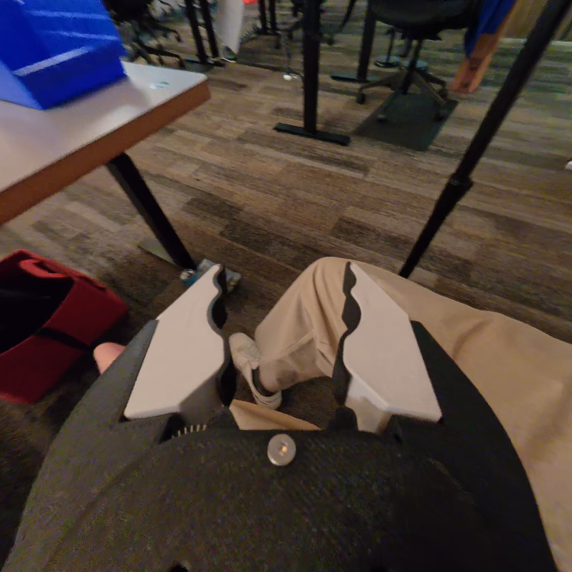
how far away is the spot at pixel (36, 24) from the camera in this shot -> 51.6 centimeters
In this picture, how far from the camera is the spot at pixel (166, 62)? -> 276.0 centimeters
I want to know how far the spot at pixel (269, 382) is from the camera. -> 59.5 centimeters
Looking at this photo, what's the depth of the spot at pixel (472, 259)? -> 104.4 centimeters
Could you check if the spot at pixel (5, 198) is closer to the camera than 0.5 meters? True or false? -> true
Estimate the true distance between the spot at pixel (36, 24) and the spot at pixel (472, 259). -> 151.4 centimeters
